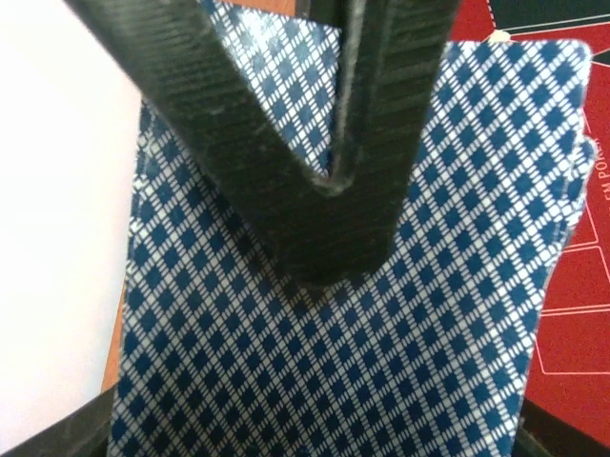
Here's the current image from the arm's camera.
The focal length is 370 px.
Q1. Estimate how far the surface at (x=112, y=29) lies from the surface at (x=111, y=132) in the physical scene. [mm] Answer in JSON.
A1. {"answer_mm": 540}

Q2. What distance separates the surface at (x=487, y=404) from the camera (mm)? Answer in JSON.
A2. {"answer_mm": 53}

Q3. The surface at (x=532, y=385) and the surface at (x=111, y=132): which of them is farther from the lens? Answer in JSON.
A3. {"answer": "surface at (x=111, y=132)"}

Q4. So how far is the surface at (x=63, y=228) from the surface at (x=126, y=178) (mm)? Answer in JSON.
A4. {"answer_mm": 107}

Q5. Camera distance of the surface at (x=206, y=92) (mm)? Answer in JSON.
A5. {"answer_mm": 38}

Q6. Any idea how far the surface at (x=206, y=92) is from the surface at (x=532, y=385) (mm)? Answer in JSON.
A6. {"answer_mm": 271}

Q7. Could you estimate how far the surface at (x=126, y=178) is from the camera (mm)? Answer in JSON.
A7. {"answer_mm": 528}

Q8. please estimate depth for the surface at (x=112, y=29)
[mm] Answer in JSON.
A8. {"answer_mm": 34}

